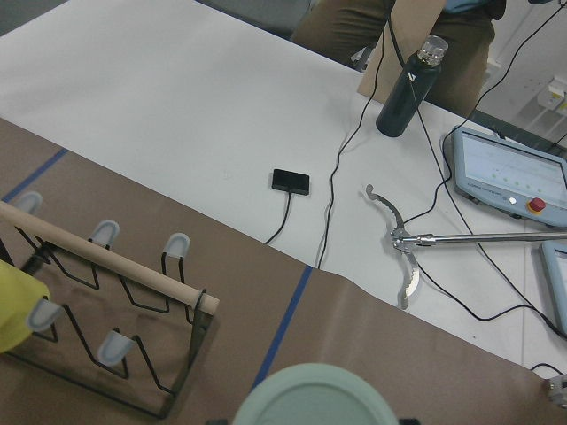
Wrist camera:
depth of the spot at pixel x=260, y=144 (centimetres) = 84.6
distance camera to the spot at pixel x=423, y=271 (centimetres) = 75.6
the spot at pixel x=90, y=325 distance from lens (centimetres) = 46.5
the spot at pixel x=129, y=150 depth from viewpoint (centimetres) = 75.5
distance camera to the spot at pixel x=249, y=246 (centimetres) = 57.7
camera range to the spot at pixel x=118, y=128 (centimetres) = 78.0
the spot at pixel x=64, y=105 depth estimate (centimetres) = 78.1
